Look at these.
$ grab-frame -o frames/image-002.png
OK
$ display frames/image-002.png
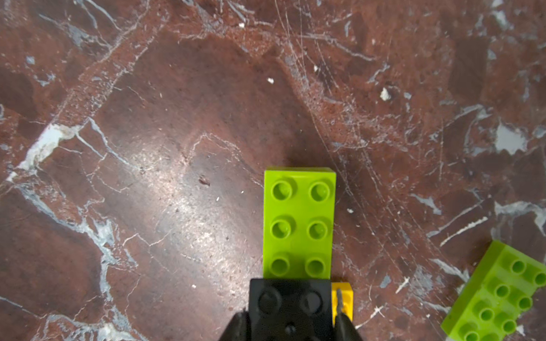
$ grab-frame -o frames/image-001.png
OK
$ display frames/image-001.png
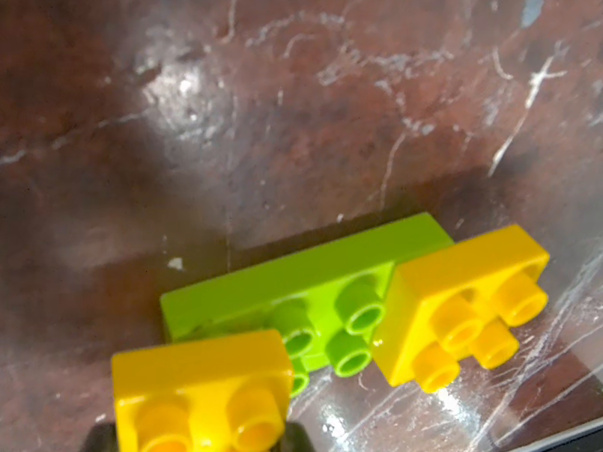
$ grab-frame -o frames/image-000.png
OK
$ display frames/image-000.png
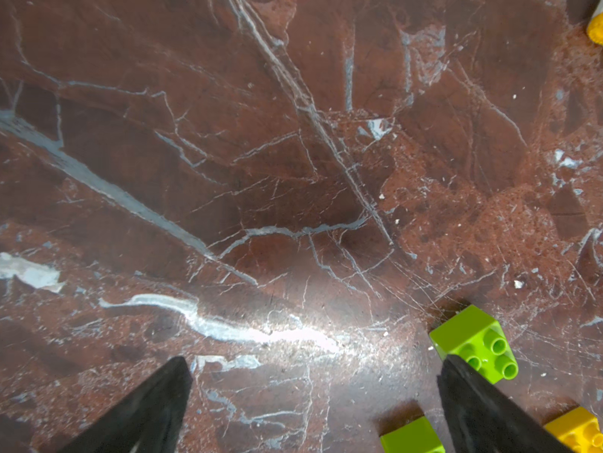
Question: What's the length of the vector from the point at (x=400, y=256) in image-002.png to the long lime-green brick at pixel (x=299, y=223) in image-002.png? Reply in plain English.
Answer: Looks like 8.5 cm.

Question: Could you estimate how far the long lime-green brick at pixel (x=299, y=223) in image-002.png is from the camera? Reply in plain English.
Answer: I'd estimate 10.9 cm.

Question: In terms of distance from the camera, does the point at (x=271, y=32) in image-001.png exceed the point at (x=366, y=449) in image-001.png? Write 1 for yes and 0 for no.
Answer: 0

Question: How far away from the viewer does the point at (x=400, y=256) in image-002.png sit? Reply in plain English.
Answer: That's 15.0 cm.

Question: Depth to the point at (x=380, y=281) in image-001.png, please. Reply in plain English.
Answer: Estimated at 11.4 cm.

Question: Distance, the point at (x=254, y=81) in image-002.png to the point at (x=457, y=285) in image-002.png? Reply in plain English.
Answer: Straight line: 17.3 cm.

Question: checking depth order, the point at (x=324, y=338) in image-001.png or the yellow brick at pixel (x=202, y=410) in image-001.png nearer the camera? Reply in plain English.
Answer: The yellow brick at pixel (x=202, y=410) in image-001.png is nearer the lens.

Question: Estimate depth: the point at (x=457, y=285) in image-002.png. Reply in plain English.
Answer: The camera is 15.0 cm from the point at (x=457, y=285) in image-002.png.

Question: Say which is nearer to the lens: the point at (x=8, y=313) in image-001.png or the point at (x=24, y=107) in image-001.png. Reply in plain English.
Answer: The point at (x=24, y=107) in image-001.png is closer.

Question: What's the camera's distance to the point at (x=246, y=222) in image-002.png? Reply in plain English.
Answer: That's 15.3 cm.

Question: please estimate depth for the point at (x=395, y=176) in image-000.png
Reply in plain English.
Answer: Approximately 13.4 cm.

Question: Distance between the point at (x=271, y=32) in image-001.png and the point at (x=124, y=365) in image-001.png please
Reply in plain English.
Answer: roughly 5.8 cm

